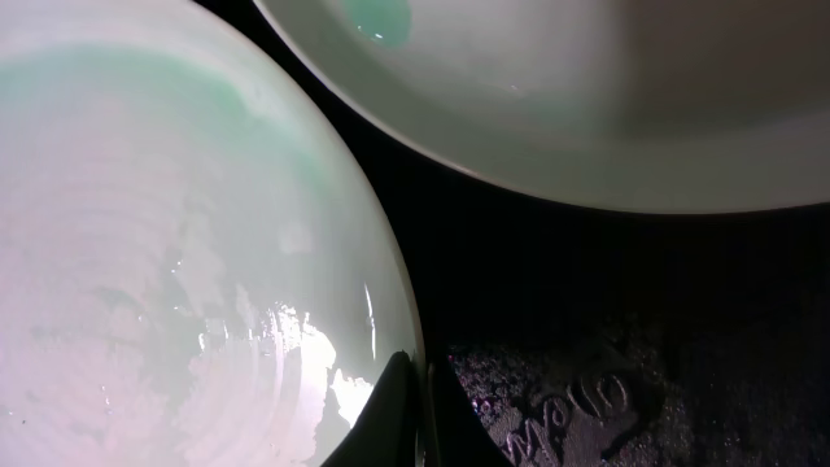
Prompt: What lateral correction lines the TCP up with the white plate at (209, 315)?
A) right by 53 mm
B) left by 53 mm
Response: B

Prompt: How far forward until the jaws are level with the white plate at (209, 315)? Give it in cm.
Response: 1.9 cm

